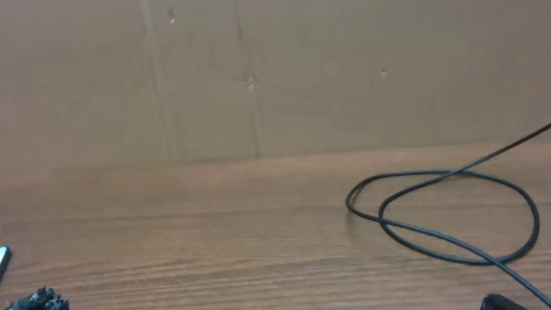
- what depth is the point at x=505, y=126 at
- 0.575 meters
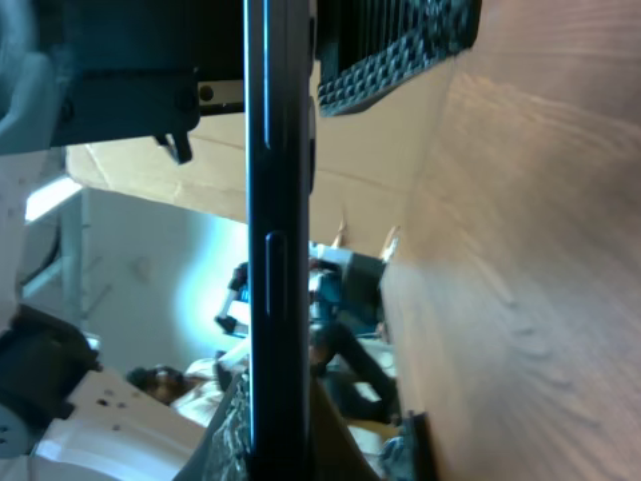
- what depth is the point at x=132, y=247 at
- 3.910 meters
